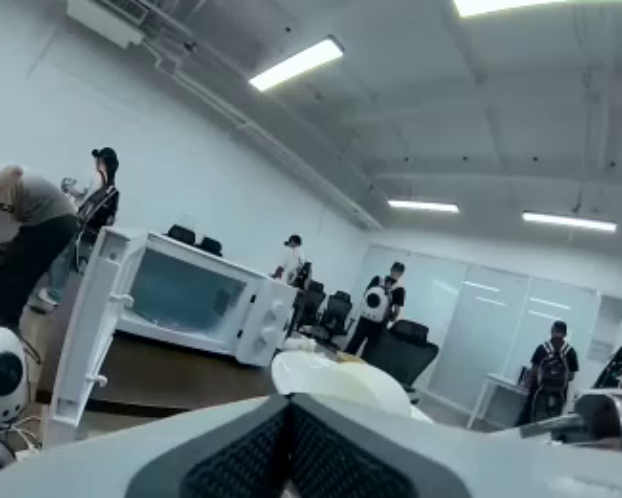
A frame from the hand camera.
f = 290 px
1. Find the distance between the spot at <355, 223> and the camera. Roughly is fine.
19 ft
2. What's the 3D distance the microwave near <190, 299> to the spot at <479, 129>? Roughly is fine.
14 ft
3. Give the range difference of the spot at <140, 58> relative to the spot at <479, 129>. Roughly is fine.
-2 ft
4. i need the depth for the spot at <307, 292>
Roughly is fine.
14 ft
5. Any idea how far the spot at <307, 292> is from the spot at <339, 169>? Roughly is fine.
7 ft
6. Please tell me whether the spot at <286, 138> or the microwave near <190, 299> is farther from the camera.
the spot at <286, 138>
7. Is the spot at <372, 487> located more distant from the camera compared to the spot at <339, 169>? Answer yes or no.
no
